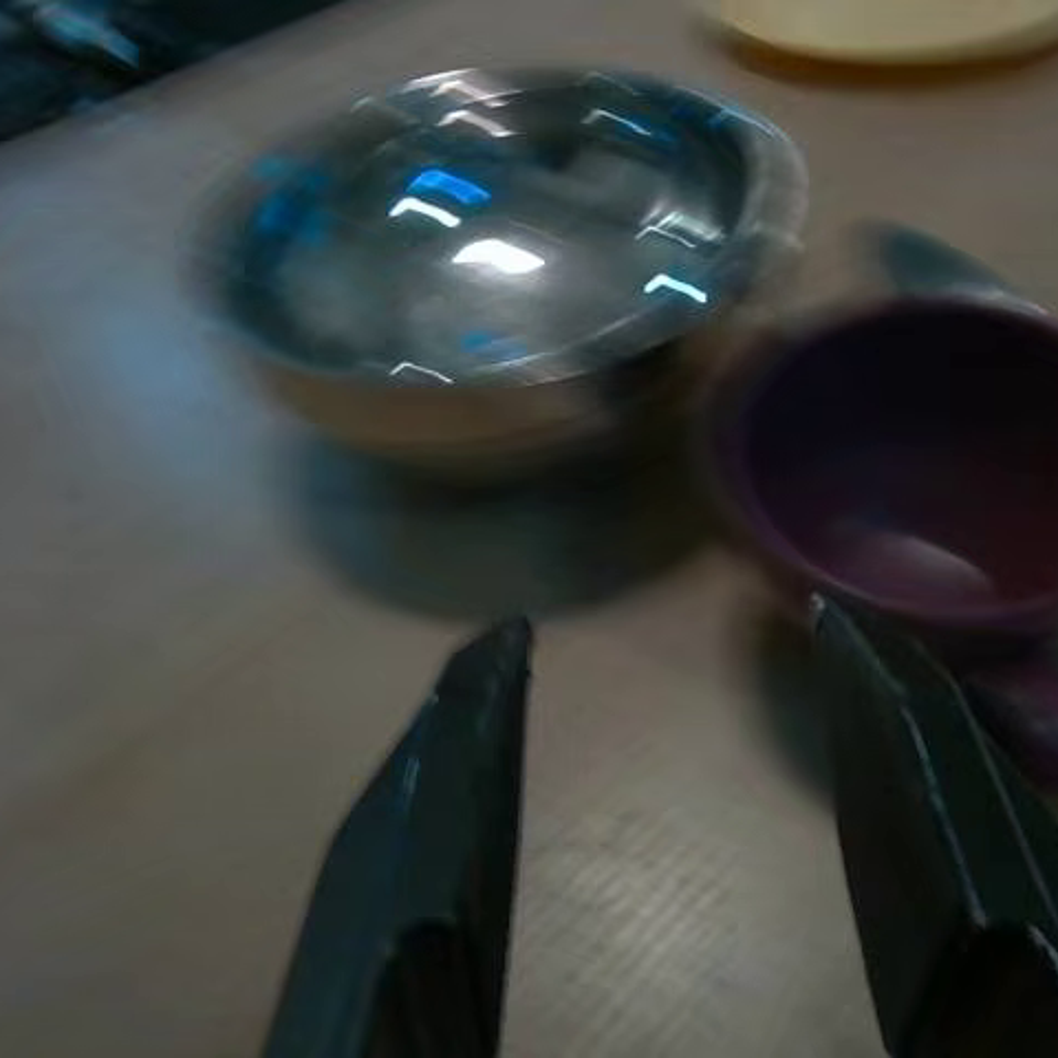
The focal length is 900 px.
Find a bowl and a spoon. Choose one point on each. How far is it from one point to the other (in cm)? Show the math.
Bowl: at (472, 274), depth ≈ 30.1 cm
Spoon: at (918, 263), depth ≈ 32.4 cm
Offset in the image plane ≈ 15.8 cm
Depth offset = 32.4 - 30.1 = 2.3 cm
Straight-line distance = √(offset in the image plane² + depth offset²) = √(15.8² + 2.3²) = 16.0 cm
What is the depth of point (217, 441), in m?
0.31
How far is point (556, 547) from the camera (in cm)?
26.1
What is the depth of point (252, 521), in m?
0.28
